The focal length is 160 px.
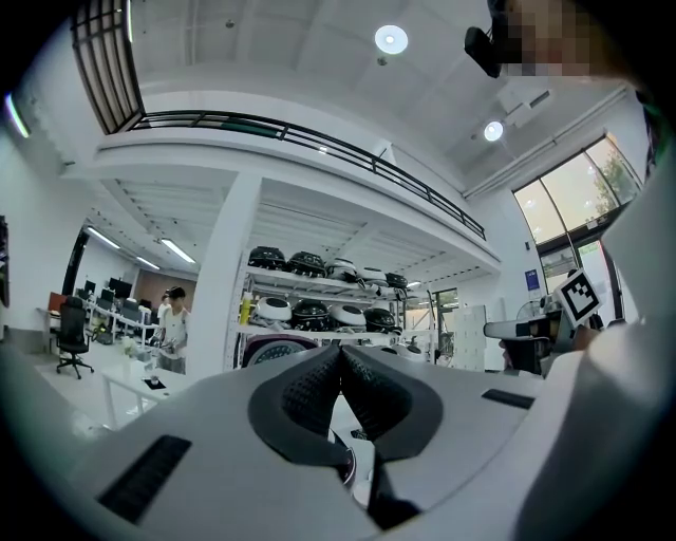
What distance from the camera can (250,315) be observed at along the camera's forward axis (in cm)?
111.0

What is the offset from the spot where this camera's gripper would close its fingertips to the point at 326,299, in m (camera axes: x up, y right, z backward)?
(-0.303, -0.140, -1.828)

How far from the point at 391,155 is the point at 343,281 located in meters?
3.25

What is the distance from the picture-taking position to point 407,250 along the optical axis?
308.0cm

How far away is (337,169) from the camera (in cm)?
144.7

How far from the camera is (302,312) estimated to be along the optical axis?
1.23 meters

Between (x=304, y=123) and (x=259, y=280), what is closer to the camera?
(x=259, y=280)

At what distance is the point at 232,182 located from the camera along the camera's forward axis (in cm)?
123.9

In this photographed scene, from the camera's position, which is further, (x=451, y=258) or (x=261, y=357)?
(x=451, y=258)

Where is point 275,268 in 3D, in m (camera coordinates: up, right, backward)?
(0.013, -0.474, -1.167)

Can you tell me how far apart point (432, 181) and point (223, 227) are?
14.676 feet

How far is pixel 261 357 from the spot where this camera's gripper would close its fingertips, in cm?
47.7

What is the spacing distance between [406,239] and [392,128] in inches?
99.66

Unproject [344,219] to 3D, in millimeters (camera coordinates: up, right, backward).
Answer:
(737, 104, -2226)

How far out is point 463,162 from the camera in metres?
3.41

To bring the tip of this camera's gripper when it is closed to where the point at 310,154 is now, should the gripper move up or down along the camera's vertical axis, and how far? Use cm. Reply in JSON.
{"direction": "up", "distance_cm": 118.4}

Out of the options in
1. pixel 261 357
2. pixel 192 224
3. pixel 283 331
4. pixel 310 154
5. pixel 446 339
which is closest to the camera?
pixel 261 357

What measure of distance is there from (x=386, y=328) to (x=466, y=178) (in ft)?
18.32

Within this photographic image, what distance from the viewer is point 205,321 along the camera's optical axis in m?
0.81

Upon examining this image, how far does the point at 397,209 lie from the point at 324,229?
1176 mm

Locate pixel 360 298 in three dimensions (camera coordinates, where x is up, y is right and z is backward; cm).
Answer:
(-37.6, 31.0, -211.7)

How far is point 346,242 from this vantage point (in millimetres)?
2872

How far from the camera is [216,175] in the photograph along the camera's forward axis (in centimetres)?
114.3

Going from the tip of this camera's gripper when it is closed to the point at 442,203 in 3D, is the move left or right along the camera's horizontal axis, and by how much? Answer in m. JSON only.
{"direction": "right", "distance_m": 2.106}

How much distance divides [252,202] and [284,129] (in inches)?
59.65

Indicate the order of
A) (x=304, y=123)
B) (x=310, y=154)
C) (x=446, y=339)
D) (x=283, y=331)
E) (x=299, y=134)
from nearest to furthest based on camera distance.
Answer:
1. (x=283, y=331)
2. (x=310, y=154)
3. (x=299, y=134)
4. (x=304, y=123)
5. (x=446, y=339)

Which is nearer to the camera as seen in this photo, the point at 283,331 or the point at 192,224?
the point at 283,331
